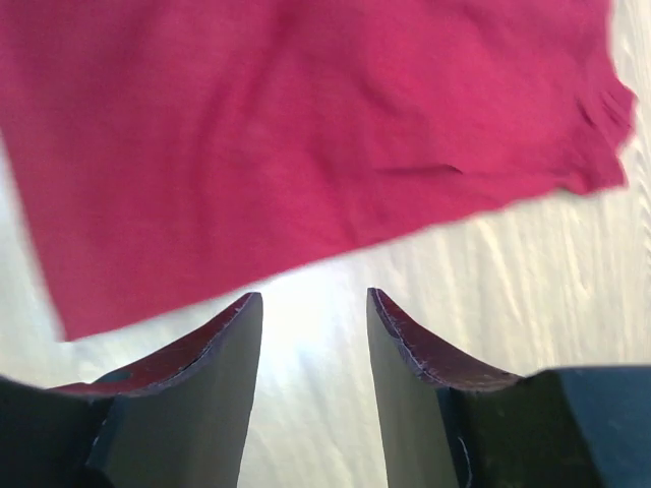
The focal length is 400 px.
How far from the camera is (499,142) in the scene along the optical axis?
0.298 metres

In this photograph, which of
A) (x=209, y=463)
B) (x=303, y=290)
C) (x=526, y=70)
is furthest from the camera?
(x=526, y=70)

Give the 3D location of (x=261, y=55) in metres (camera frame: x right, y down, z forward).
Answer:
(-0.039, -0.115, 0.240)

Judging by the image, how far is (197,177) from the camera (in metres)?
0.239

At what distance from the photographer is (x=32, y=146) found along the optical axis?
0.700 feet

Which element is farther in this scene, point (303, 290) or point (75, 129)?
point (303, 290)

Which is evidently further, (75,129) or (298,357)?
(298,357)

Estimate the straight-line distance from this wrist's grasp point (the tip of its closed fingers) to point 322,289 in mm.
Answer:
123

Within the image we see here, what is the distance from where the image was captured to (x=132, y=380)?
7.0 cm

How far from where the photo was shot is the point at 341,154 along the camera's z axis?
0.862ft

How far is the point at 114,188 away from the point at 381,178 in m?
0.165

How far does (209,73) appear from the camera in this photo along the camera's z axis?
234 mm

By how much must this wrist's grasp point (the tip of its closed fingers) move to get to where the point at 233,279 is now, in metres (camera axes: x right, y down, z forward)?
(-0.054, 0.001, 0.102)

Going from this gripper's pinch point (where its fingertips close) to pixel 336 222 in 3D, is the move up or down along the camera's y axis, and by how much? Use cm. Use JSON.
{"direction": "up", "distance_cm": 3.6}

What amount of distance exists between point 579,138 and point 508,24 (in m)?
0.105

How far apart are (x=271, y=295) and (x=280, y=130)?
0.343ft

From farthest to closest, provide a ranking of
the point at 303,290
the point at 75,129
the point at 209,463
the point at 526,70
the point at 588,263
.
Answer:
the point at 588,263
the point at 526,70
the point at 303,290
the point at 75,129
the point at 209,463

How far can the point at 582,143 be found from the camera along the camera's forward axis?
31.7cm

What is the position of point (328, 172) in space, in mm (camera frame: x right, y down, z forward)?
(0, -49, 262)

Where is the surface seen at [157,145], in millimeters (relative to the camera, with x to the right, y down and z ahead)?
(-98, -58, 230)

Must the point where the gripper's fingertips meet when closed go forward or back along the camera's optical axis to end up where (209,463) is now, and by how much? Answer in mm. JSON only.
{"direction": "back", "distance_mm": 65}

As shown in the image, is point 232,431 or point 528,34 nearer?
point 232,431

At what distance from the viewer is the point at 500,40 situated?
0.950 feet

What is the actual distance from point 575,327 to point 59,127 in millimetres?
404

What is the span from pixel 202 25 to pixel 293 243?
13.8cm

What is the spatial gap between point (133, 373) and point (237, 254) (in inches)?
7.00

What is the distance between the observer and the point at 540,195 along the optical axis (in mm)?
314
